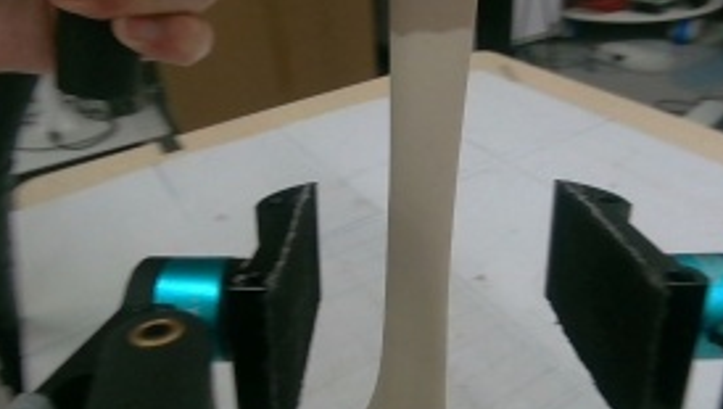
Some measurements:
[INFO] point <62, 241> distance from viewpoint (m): 0.45
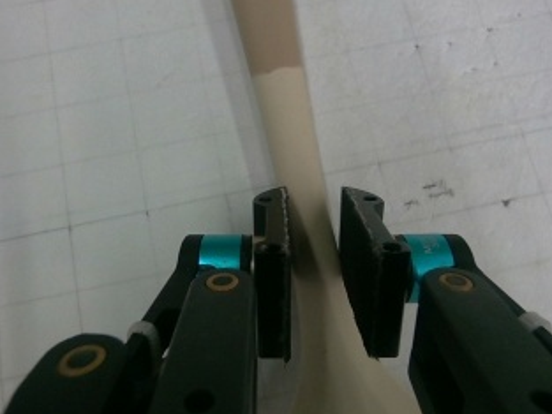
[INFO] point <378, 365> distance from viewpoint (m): 0.09
